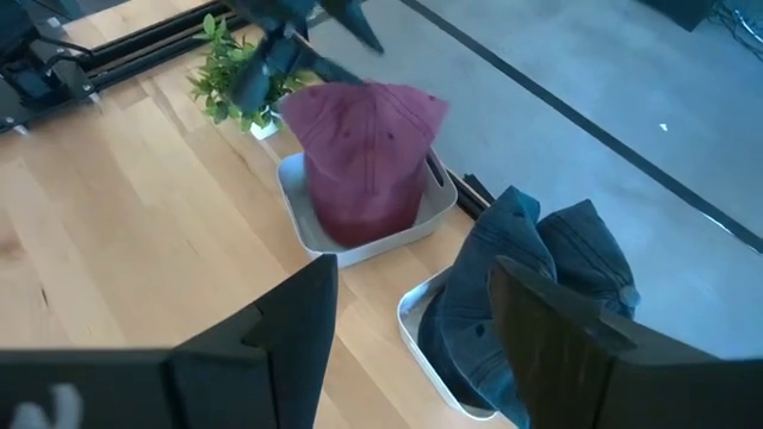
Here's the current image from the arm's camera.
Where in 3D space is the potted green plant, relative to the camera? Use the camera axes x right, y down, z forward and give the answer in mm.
-178, -188, 452
